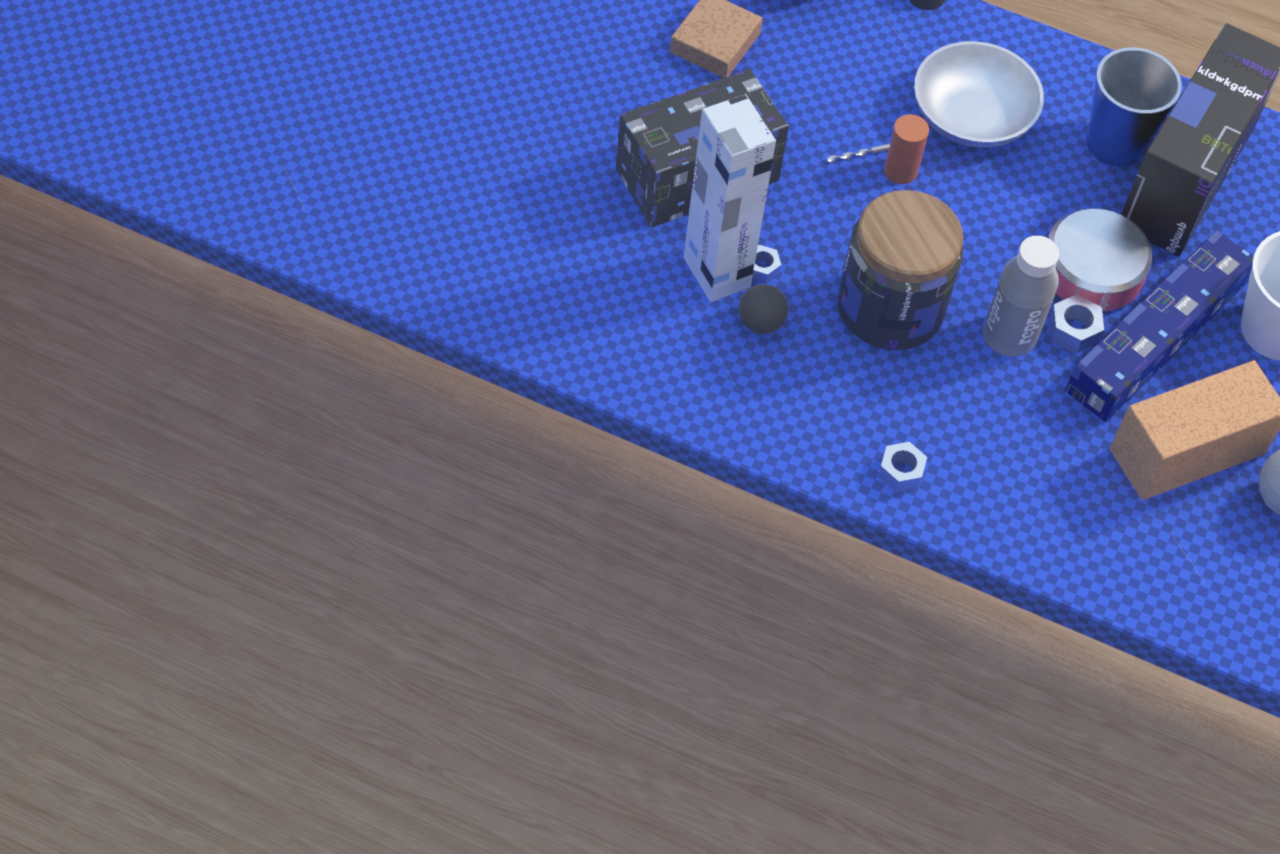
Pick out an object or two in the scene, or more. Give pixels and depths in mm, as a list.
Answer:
- nut [770,259]: 1793 mm
- box [1160,326]: 1742 mm

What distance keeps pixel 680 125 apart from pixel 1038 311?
1.061ft

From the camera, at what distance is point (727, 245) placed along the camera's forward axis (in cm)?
171.5

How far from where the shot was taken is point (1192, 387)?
1.68 m

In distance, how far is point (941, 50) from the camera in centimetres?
188.9

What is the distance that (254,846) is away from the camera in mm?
2148

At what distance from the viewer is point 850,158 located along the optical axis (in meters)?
1.86

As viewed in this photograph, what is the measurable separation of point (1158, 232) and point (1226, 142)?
0.314 ft

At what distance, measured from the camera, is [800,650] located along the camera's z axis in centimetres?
229.3

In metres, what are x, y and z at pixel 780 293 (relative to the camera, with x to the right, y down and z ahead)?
(0.111, -0.106, 1.741)

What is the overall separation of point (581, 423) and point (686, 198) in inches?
25.92

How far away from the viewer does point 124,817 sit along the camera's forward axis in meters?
2.16

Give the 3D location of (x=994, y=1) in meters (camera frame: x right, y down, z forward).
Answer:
(0.449, -0.539, 2.785)

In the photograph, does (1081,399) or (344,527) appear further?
(344,527)

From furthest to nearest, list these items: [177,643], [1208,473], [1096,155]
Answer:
[177,643] → [1096,155] → [1208,473]

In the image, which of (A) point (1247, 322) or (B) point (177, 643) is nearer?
(A) point (1247, 322)

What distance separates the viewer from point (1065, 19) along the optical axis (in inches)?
109.30

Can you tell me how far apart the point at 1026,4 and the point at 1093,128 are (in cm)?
98.1
